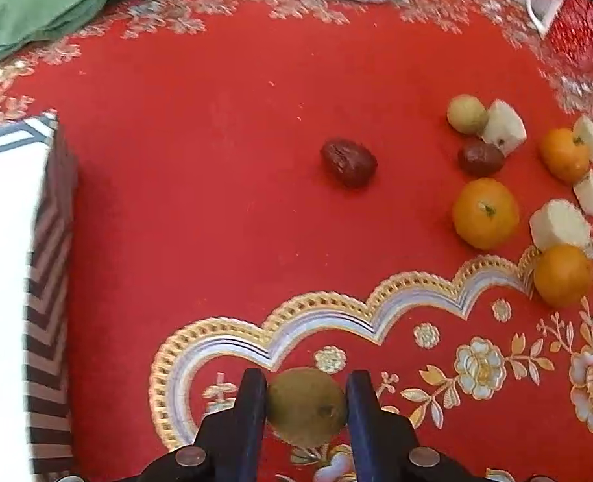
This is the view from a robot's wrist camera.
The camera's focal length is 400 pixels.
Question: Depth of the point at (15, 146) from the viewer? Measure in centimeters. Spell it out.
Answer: fifteen centimetres

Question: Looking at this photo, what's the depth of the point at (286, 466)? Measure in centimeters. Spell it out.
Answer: thirteen centimetres

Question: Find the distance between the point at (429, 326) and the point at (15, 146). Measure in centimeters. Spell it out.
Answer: twenty centimetres

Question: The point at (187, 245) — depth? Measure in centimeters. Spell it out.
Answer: seventeen centimetres

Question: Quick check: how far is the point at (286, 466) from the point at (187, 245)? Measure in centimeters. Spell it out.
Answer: ten centimetres

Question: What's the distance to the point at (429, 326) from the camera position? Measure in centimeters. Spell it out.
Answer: seventeen centimetres

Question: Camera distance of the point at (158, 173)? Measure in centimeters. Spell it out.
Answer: nineteen centimetres

